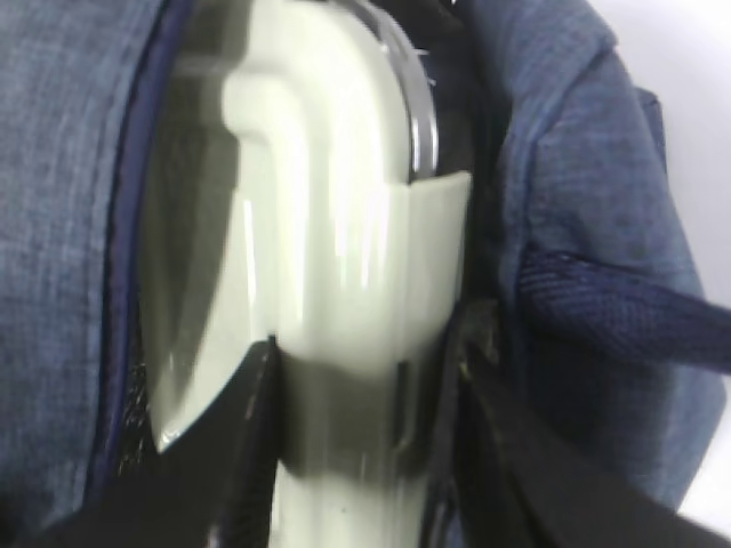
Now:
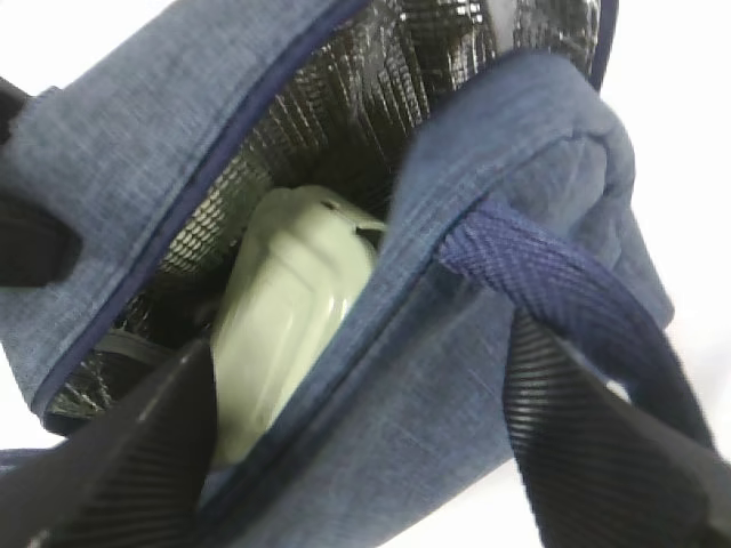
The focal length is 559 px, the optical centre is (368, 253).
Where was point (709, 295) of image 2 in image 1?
out of view
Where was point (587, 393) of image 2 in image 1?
on the gripper
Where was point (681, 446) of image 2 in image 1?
on the gripper
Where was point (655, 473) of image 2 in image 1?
on the gripper
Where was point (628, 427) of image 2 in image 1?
on the gripper
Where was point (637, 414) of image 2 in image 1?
on the gripper
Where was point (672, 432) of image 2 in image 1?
on the gripper
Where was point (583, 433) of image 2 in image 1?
on the gripper
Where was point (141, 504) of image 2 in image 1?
on the gripper
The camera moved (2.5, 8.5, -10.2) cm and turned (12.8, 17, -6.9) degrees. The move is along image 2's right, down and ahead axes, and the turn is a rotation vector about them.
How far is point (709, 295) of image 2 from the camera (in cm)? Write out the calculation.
Match in image 1: out of view, so can't triangulate
Estimated depth ~ 27.2 cm
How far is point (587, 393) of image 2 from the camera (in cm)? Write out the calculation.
Match in image 1: it moves with the camera, so can't triangulate
Estimated depth ~ 9.1 cm
